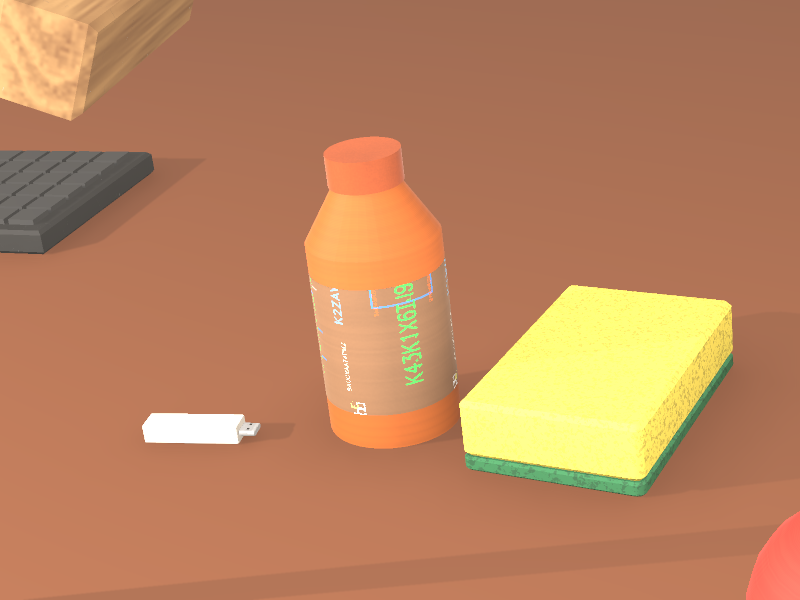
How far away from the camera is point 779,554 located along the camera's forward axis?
0.441 metres

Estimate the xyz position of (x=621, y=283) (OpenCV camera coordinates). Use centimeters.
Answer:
(10.5, -0.8, 75.7)

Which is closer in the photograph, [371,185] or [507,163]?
[371,185]

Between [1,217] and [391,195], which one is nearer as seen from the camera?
[391,195]

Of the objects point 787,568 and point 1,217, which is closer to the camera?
point 787,568

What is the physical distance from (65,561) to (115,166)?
0.416 m

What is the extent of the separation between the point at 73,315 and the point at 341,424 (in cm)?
21.0

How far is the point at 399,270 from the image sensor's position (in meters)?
0.608

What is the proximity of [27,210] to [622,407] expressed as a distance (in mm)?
435

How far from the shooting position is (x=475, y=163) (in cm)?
93.5

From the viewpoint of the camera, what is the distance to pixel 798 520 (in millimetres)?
448

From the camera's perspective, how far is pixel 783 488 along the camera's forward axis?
1.895ft

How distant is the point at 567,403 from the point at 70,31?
276 millimetres

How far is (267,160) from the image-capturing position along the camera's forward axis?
3.225 feet

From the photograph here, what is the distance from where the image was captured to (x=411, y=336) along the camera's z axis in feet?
2.032

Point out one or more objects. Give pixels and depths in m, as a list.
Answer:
- plug (198, 428): 0.655 m

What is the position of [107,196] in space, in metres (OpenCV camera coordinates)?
(-0.171, -0.060, 0.935)

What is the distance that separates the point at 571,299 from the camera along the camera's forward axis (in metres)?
0.676
